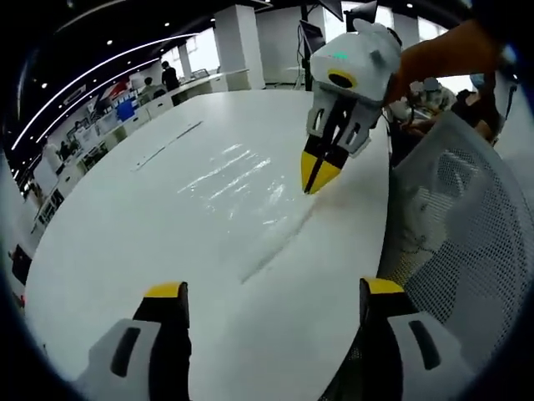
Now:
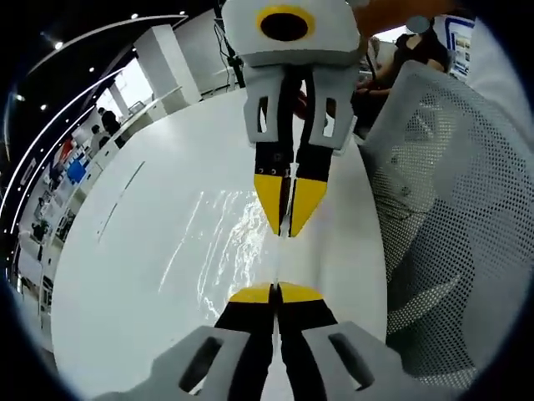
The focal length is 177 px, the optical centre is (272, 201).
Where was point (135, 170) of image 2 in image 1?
[189, 126]
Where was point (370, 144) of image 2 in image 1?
[399, 172]
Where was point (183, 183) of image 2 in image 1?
[233, 150]
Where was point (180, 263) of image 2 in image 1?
[210, 206]
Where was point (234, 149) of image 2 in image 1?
[285, 139]
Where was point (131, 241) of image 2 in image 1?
[169, 179]
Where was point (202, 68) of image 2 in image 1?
[273, 59]
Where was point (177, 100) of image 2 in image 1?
[241, 81]
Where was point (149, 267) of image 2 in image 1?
[179, 202]
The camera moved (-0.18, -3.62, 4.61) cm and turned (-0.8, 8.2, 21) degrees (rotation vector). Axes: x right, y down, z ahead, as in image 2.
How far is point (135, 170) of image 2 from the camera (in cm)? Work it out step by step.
Match in image 1: (189, 126)
Lens distortion: too large to triangulate
Depth by eye: about 43.9 cm
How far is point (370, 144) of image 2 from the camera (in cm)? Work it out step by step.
Match in image 1: (399, 172)
Lens distortion: too large to triangulate
Depth by eye: about 23.3 cm
